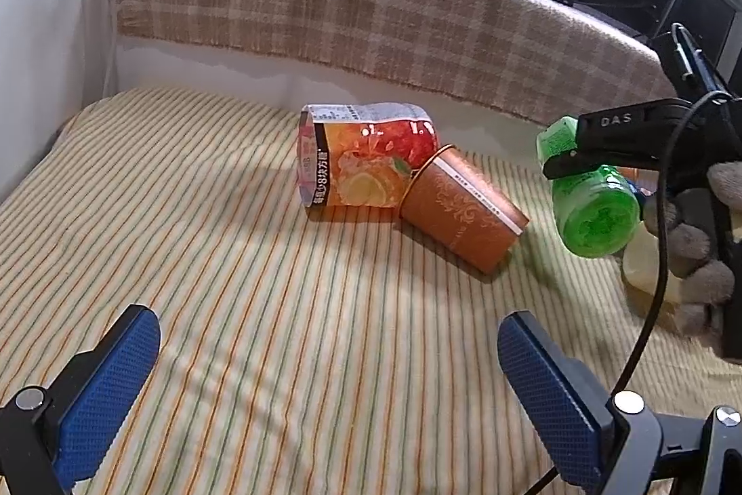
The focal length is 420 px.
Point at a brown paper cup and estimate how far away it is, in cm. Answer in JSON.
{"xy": [458, 207], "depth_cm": 28.1}
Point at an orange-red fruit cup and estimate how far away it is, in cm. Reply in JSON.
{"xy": [363, 160], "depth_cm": 28.9}
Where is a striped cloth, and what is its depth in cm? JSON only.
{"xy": [255, 309], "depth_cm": 24.0}
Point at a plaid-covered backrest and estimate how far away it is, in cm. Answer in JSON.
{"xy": [356, 4], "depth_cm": 37.9}
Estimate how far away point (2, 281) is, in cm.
20.7
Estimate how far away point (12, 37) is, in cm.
28.3
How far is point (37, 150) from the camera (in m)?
0.367
